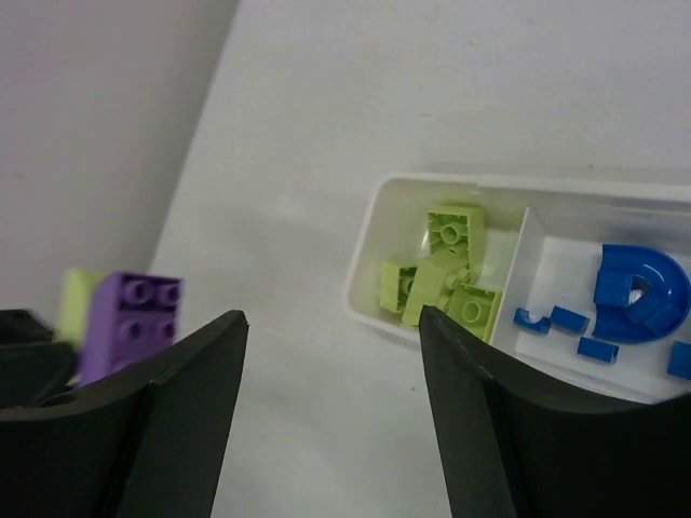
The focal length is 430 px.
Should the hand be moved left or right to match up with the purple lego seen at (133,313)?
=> Left.
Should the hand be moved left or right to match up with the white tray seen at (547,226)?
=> Right.
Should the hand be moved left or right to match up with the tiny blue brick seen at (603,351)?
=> Right.
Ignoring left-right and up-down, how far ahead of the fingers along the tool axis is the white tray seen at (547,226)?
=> Around 9.6 cm to go.
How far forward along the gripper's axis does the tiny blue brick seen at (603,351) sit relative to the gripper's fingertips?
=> Looks like 2.1 cm.
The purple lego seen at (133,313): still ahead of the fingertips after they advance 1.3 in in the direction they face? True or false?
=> False
